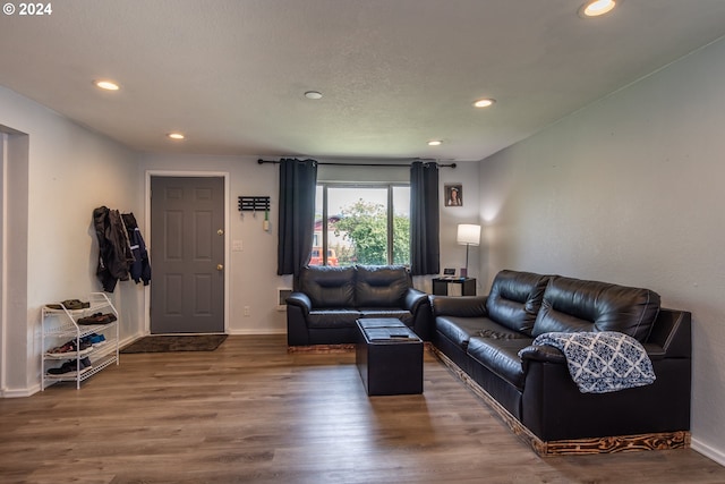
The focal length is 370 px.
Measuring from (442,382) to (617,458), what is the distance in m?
1.35

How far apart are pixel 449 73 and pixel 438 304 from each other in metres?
2.41

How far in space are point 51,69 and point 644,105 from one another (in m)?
4.02

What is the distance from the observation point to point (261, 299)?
4902 millimetres

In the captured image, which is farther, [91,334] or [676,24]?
[91,334]

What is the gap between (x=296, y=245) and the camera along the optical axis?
4797mm

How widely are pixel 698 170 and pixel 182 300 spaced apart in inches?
206

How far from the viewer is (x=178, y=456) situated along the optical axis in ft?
6.96

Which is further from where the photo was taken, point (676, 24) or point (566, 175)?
point (566, 175)

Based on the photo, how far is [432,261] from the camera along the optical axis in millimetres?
5059

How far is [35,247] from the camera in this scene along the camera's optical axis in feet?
9.82

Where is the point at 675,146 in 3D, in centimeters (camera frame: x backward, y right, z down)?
(-234, 200, -61)

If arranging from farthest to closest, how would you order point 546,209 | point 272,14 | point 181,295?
point 181,295 > point 546,209 > point 272,14

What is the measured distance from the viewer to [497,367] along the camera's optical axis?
2500 millimetres

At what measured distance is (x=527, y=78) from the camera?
8.39 ft

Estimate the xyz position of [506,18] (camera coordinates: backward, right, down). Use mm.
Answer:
(-1855, 732, -1130)

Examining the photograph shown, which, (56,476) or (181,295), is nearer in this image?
(56,476)

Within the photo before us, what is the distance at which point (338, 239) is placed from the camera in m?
5.14

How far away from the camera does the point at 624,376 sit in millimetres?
2037

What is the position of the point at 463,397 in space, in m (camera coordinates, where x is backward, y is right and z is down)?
(-2.89, 0.80, 1.22)

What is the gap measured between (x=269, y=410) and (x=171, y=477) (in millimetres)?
816

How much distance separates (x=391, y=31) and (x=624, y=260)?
7.62 ft

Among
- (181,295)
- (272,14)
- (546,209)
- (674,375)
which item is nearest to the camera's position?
(272,14)
